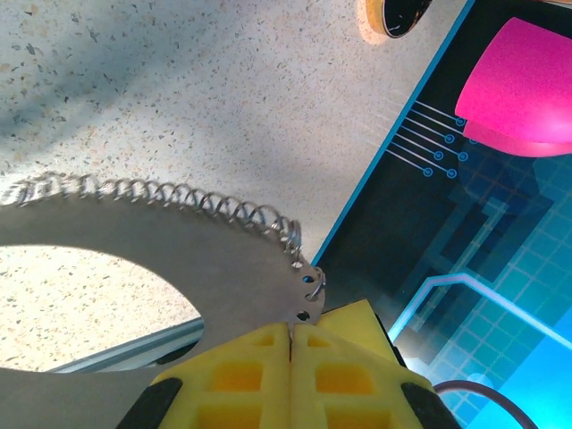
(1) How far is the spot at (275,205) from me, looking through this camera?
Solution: 46.1 centimetres or so.
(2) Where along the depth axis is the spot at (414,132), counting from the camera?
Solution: Roughly 69.6 centimetres.
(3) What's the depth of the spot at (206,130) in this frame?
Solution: Looks like 28.9 centimetres.
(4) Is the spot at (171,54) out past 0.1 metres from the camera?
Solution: yes
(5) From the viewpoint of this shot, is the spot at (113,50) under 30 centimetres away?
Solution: yes
